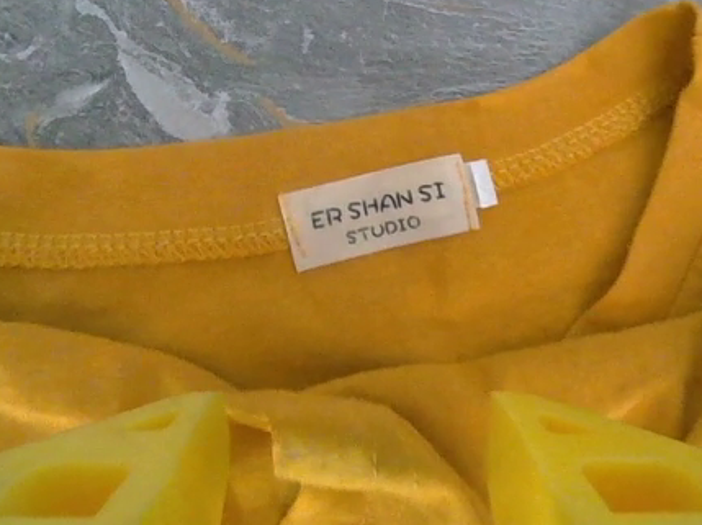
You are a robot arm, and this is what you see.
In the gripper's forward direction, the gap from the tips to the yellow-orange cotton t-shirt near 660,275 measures 2.0 in.
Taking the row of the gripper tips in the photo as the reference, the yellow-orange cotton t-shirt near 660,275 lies above it.
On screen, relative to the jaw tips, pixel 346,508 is lower.
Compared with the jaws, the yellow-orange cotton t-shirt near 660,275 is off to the right.
